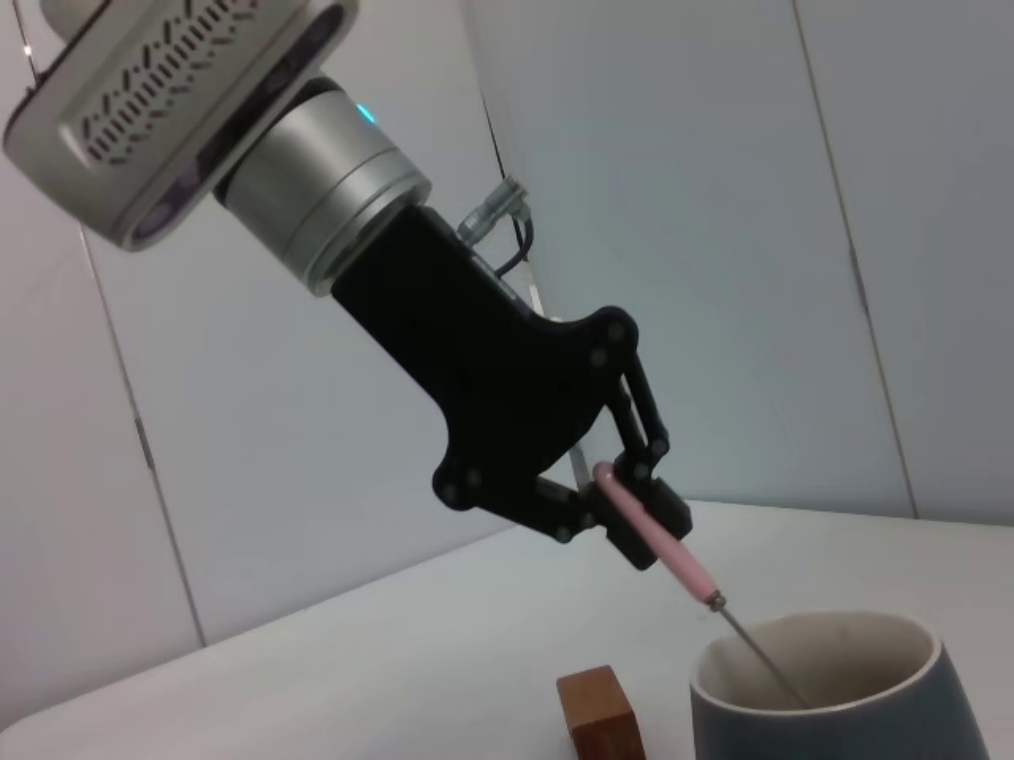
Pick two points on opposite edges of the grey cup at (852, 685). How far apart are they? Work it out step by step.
Physical span ≈ 7.4 cm
Endpoints: (691, 685), (960, 685)
Apparent span = 960 - 691 = 269 px
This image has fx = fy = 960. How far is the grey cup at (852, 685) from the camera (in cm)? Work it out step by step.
Depth = focal length * physical span / apparent span = 960 * 7.4 / 269 = 26.4 cm
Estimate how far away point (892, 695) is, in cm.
25.7
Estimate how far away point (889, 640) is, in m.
0.30
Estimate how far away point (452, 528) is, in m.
1.01
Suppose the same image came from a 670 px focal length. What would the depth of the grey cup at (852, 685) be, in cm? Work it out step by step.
Depth = focal length * physical span / apparent span = 670 * 7.4 / 269 = 18.4 cm
